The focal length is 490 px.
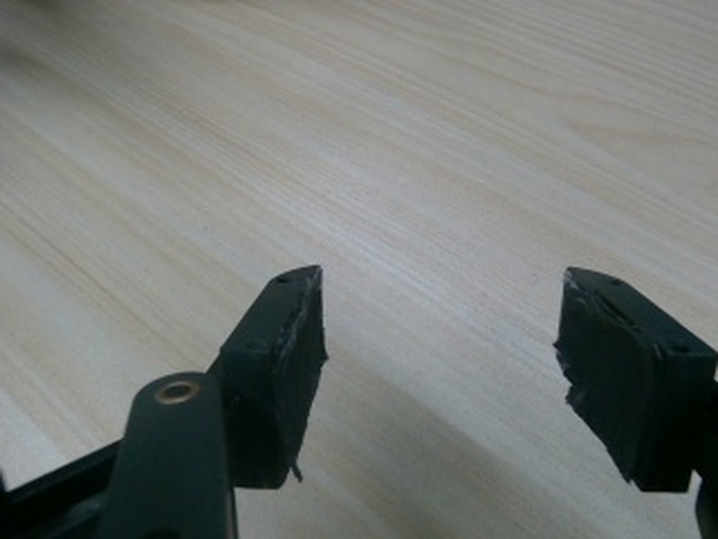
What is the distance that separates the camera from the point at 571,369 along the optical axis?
8.9 centimetres

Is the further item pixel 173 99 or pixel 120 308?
pixel 173 99

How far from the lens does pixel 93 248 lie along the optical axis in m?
0.17

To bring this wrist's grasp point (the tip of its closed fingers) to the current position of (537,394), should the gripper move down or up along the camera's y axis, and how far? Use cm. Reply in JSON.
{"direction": "down", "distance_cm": 2.8}

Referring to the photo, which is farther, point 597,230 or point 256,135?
point 256,135

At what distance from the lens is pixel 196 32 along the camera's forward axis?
0.24 meters

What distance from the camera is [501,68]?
219mm

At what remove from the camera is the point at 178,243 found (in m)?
0.17

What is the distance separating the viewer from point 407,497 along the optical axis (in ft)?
0.39

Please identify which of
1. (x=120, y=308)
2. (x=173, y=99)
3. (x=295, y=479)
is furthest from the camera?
(x=173, y=99)

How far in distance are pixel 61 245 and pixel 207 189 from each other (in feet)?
0.16

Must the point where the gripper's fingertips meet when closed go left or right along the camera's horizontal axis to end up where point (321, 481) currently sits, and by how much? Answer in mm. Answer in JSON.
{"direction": "left", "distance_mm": 27}

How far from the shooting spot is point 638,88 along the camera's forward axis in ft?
0.69

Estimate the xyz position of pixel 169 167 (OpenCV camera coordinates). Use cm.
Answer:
(-7.0, -3.8, 18.7)

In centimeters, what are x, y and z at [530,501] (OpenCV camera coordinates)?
(4.3, 5.8, 11.7)

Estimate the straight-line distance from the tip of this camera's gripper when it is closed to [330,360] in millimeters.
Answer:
44

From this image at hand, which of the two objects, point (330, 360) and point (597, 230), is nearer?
point (330, 360)

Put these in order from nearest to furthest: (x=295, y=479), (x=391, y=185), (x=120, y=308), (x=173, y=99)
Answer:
(x=295, y=479), (x=120, y=308), (x=391, y=185), (x=173, y=99)

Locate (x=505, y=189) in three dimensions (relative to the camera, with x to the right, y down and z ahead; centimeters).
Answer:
(5.5, -2.9, 17.6)

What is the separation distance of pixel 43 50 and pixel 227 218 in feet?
0.46

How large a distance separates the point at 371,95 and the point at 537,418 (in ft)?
0.48

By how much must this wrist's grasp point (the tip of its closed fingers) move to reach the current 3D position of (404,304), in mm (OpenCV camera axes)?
(-4, 4, 39)

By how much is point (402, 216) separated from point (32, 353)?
0.12 m

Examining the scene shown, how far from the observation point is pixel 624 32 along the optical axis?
0.773ft

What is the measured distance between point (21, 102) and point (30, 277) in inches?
3.69

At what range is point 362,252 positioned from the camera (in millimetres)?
162

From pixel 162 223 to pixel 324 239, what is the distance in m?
0.06
